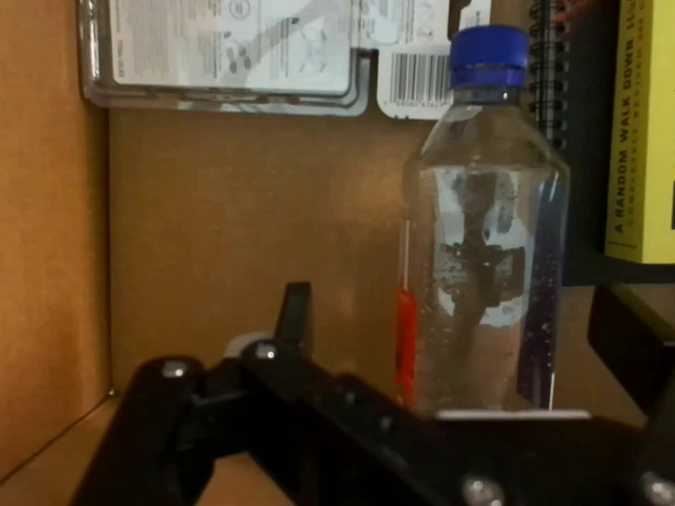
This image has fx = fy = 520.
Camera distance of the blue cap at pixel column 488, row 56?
7.5 inches

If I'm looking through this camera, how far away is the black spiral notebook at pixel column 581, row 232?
9.3 inches

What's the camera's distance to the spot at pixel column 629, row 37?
8.3 inches

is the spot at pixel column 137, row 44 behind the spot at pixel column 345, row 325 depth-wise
no

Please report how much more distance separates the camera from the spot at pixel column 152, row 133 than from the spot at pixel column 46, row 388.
1.3 inches

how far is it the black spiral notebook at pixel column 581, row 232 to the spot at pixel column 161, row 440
8.3 inches

